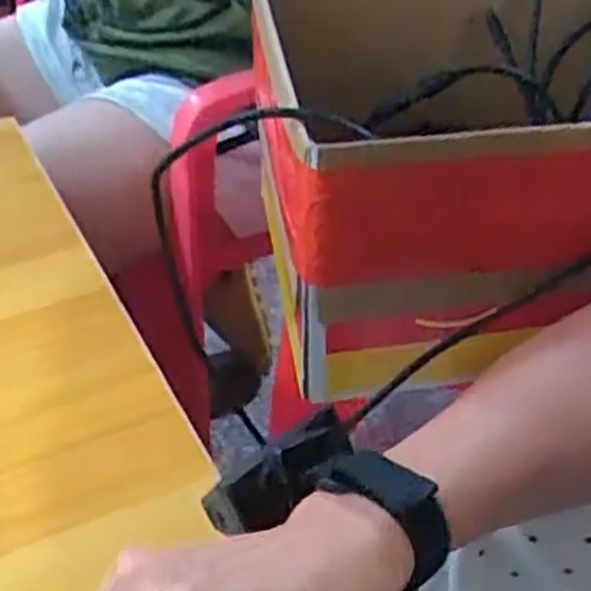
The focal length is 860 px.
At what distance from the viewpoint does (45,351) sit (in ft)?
1.622

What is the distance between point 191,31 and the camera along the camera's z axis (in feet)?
2.708

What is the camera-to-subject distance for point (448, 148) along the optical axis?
0.403 m

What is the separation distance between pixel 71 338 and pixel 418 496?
0.262 metres

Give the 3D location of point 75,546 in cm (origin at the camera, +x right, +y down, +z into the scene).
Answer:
(-10.1, 11.6, 39.2)

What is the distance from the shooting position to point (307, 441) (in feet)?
1.168

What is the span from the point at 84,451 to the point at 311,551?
17.8 cm

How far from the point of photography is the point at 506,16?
62.2cm

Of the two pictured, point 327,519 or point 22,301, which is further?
point 22,301

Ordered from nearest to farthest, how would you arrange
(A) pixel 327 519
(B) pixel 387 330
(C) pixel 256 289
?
(A) pixel 327 519, (B) pixel 387 330, (C) pixel 256 289

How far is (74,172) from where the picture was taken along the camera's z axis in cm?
80.0

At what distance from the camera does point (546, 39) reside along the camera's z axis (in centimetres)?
60.2

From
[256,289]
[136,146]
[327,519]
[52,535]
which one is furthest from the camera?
[256,289]

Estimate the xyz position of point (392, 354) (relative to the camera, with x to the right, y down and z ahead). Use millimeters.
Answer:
(56, 34, 493)

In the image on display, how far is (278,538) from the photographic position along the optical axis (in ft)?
1.016

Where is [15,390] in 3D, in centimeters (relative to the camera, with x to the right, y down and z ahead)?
(-15.2, 5.2, 47.3)

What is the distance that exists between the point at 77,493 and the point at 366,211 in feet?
0.644

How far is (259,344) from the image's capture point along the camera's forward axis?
1188 millimetres

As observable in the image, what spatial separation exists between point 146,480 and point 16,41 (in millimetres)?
658

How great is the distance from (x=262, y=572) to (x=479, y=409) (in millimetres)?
140

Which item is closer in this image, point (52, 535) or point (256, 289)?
point (52, 535)

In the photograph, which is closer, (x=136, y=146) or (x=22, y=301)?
(x=22, y=301)

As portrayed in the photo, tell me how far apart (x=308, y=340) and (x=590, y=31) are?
0.957 feet
